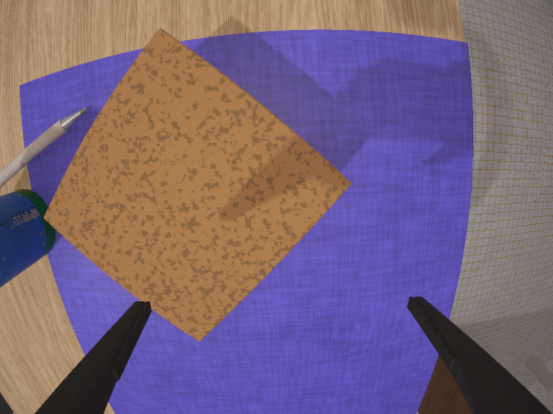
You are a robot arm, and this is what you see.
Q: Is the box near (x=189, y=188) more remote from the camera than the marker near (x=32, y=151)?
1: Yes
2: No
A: 2
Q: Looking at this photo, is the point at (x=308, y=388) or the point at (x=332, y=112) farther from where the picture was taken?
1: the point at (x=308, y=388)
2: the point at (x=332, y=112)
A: 1
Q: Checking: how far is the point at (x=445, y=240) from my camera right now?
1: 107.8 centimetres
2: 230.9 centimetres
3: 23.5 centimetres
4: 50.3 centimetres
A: 3
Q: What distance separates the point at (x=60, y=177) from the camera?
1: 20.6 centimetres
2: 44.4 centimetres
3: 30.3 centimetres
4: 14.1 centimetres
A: 1
